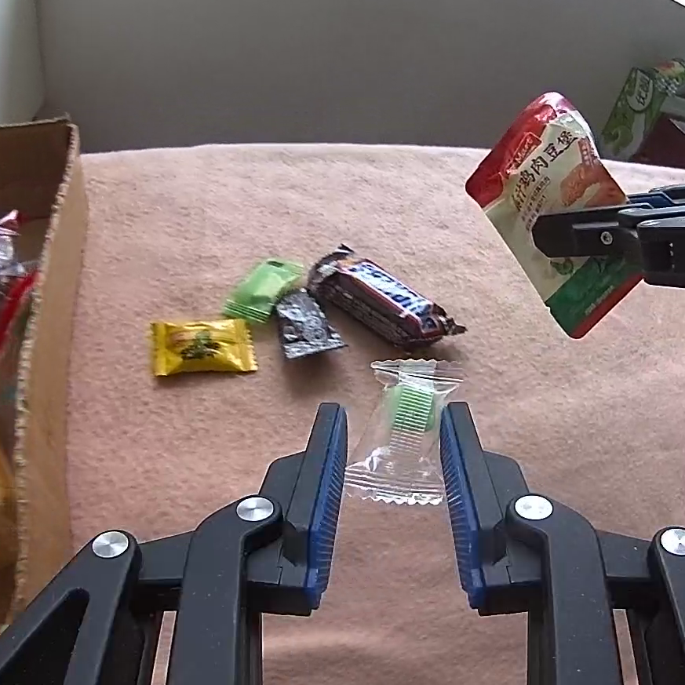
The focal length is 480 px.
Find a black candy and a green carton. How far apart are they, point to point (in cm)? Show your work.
Black candy: at (308, 327), depth ≈ 22.1 cm
Green carton: at (645, 103), depth ≈ 84.0 cm
Difference across the image ≈ 68.5 cm
Depth difference = 84.0 - 22.1 = 61.9 cm
Total distance = sqrt(difference across the image^2 + depth difference^2) = sqrt(68.5^2 + 61.9^2) = 92.3 cm
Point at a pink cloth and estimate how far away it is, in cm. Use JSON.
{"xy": [639, 438], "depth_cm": 22.4}
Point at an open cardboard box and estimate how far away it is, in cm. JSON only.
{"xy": [46, 368], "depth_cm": 14.1}
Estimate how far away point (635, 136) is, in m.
0.884
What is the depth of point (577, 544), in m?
0.067
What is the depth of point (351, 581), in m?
0.154
